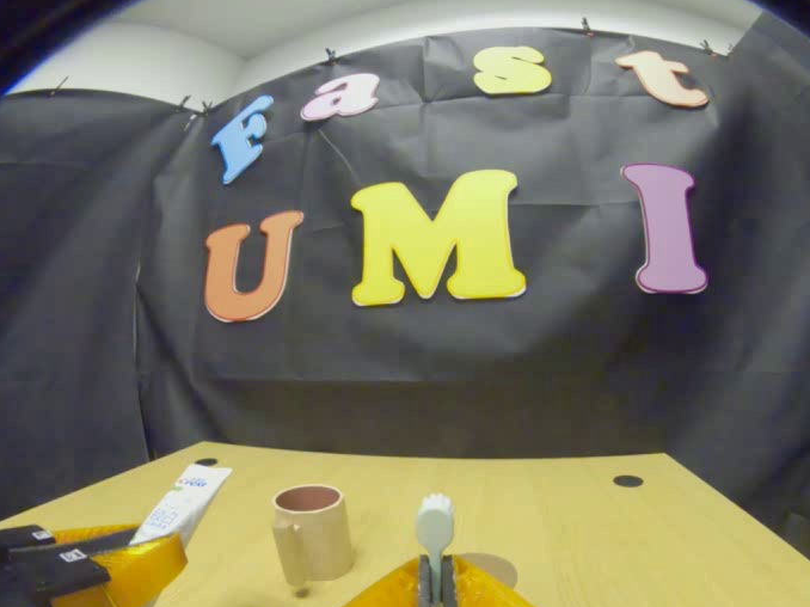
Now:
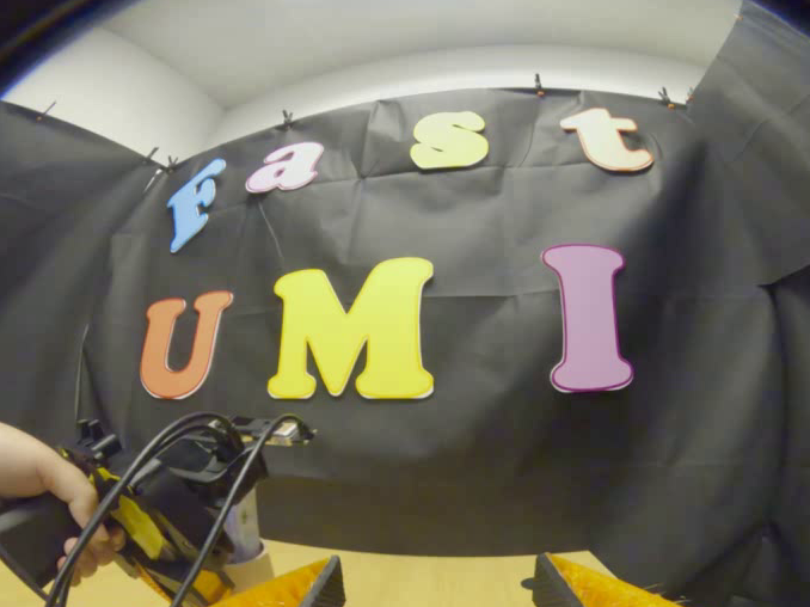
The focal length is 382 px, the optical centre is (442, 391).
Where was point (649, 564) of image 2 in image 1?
[724, 467]
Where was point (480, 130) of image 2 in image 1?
[540, 62]
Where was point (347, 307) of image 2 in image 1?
[431, 215]
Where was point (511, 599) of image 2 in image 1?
[611, 496]
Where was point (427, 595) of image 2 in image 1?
[533, 487]
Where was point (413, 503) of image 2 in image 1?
[509, 401]
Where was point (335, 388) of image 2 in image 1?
[425, 291]
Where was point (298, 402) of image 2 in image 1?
[385, 307]
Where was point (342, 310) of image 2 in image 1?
[427, 217]
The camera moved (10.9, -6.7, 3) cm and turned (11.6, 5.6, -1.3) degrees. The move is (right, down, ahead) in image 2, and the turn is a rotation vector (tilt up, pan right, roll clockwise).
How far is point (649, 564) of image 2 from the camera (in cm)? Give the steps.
Same point in image 1: (724, 467)
Lens distortion: too large to triangulate
Depth ~ 59.5 cm
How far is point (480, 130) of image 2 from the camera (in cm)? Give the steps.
Same point in image 1: (540, 62)
Lens distortion: too large to triangulate
Depth ~ 76.4 cm
